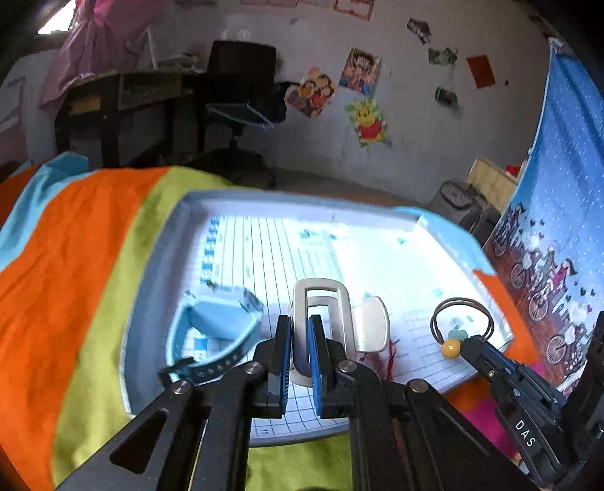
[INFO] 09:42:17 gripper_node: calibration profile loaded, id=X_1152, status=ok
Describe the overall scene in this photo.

A black gripper reaches over a shallow tray holding a few small items, which rests on a brightly striped cloth. Behind it is a room with a desk, a dark chair and pictures stuck on a pale wall. A blue patterned curtain hangs on the right.

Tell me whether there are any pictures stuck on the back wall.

Yes, several pictures are stuck on the back wall.

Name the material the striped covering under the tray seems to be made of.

Fabric

If you measured from the camera, would the spot at pixel <336, 169> or the grey tray near <151, 302> be closer?

The grey tray near <151, 302>

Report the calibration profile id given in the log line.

The calibration profile id is X_1152.

Which is closest to the camera between the spot at pixel <458, 118> and the light blue watch near <215, 332>?

The light blue watch near <215, 332>

At what distance from the camera does the spot at pixel <195, 124> appear? No need to be exact.

About 147 centimeters

